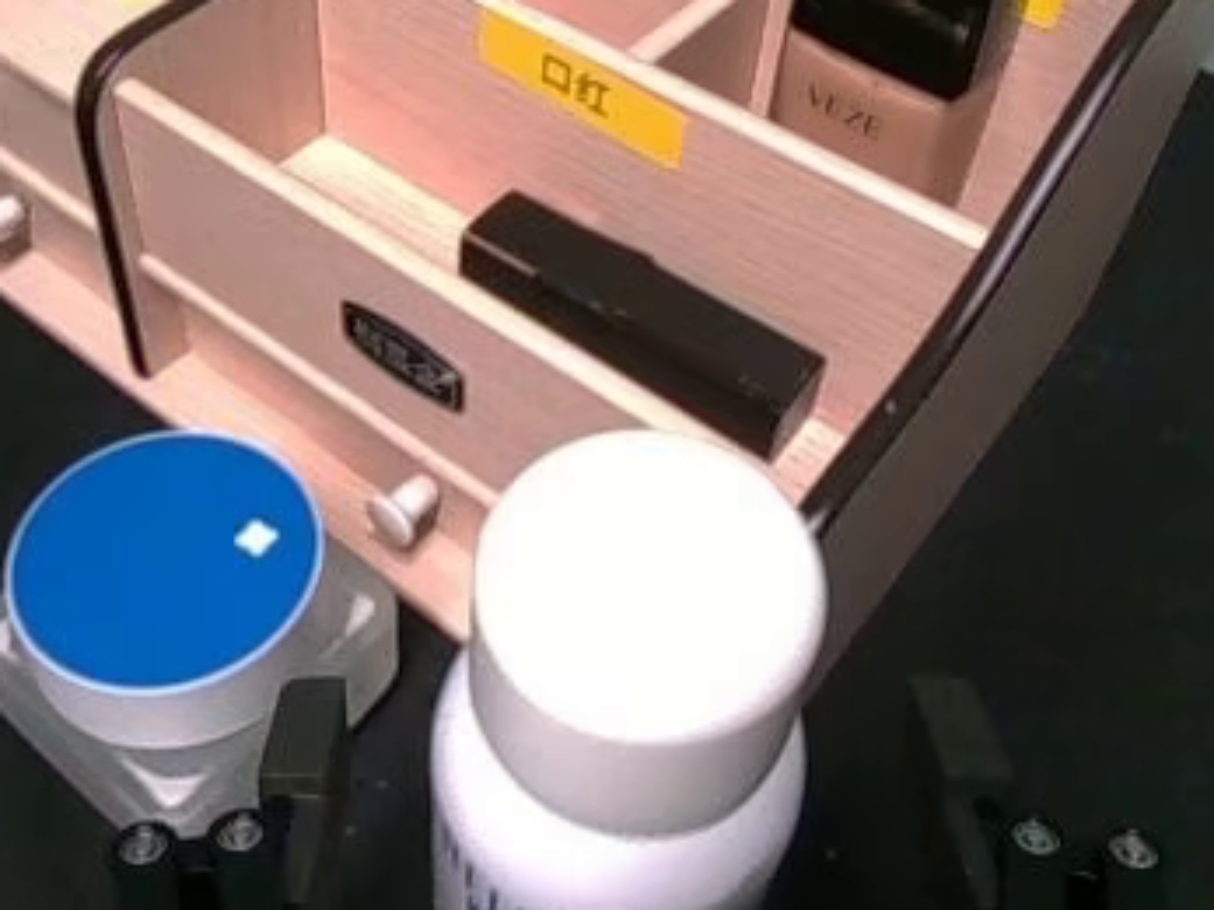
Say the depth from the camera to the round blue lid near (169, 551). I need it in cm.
23.7 centimeters
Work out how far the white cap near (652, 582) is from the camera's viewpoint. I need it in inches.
5.5 inches
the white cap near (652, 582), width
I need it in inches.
1.4 inches
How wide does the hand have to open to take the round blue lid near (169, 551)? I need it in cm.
5.3 centimeters
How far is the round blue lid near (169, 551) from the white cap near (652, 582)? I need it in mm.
126 millimeters
